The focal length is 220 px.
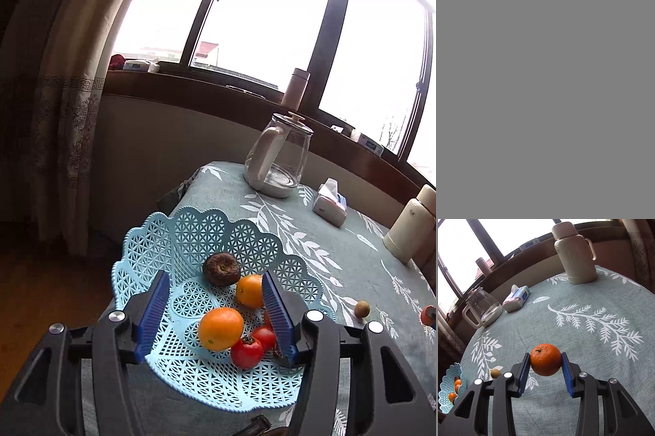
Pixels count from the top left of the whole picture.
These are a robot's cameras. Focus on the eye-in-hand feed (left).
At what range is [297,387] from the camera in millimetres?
120

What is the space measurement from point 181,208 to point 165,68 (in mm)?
813

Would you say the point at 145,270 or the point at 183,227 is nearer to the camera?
the point at 145,270

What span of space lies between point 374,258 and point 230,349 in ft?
1.463

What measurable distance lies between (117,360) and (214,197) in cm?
35.5

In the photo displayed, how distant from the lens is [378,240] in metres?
0.537

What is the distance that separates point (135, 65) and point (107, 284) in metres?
0.990

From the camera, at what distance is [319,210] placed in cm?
51.1

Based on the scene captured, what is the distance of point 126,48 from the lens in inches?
27.48

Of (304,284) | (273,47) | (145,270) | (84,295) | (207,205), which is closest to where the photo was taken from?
(145,270)

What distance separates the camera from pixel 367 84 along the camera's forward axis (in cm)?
64.0

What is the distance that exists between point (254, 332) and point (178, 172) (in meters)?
0.730

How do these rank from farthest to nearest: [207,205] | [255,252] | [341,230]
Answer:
[341,230] → [207,205] → [255,252]

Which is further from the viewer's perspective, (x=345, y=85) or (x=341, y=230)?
(x=345, y=85)

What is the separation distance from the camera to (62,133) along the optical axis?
2.161 ft

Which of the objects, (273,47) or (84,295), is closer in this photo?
(273,47)

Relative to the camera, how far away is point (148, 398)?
117mm

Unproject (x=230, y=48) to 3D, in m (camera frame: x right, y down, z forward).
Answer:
(0.055, -0.710, 0.692)

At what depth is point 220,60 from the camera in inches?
28.64

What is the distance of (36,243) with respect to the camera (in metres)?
0.902

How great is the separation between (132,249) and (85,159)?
0.784 meters

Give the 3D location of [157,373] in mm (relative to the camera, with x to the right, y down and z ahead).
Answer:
(-33, 85, 92)

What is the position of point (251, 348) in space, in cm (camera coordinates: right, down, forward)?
(2.9, 11.0, 15.6)
